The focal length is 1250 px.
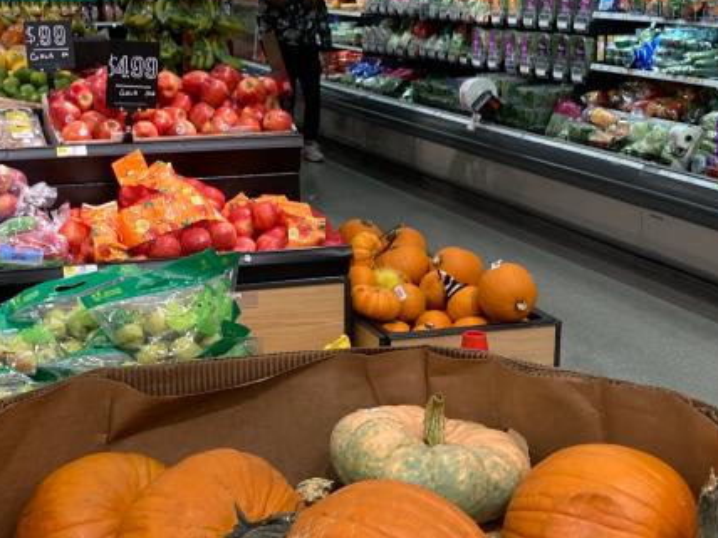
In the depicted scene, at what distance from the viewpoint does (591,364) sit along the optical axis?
500 centimetres

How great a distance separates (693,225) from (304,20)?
4.58 meters

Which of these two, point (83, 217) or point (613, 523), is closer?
point (613, 523)

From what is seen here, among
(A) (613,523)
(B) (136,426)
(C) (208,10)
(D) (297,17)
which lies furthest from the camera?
(D) (297,17)

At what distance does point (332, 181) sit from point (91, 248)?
5.79 meters

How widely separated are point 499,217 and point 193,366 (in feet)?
21.7

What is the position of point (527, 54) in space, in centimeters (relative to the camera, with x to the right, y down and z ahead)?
(113, -143, 851)

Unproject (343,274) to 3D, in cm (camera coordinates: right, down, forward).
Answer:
(-5, 2, 386)

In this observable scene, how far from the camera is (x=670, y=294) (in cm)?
606

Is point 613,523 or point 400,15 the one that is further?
point 400,15

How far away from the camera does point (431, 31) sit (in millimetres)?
10093

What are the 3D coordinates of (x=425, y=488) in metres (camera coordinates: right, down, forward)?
(0.07, 0.23, 1.30)

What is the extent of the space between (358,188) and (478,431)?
7732mm

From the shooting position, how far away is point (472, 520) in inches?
49.7

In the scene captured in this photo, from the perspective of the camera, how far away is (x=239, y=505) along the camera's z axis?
50.7 inches

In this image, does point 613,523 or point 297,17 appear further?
point 297,17

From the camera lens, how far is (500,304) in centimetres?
393

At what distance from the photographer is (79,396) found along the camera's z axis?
1426 millimetres

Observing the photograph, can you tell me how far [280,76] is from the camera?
9.74 m

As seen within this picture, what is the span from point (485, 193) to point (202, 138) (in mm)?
4088

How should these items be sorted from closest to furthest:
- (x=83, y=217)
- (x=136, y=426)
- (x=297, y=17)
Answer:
(x=136, y=426), (x=83, y=217), (x=297, y=17)

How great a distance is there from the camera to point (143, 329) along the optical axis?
7.48 ft

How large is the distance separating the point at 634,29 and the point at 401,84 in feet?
8.73
